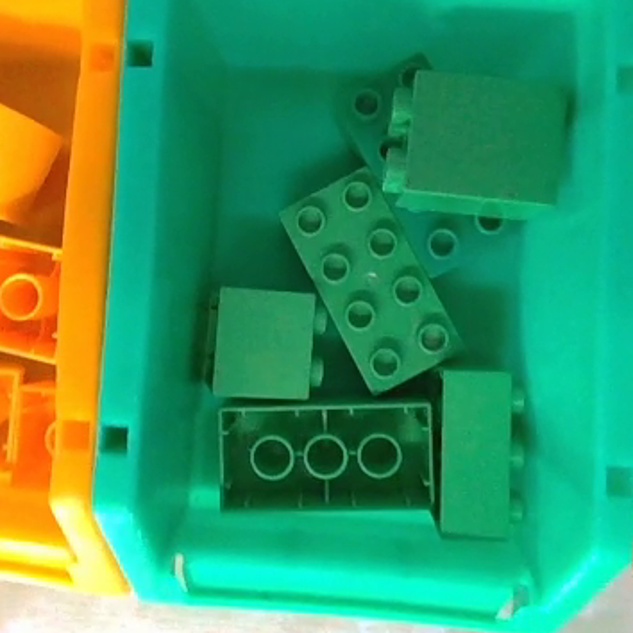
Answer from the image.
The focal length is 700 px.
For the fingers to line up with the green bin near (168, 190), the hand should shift 3 cm to the left.
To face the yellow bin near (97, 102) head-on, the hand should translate 5 cm to the left and 4 cm up.
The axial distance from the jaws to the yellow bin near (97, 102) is 10 cm.
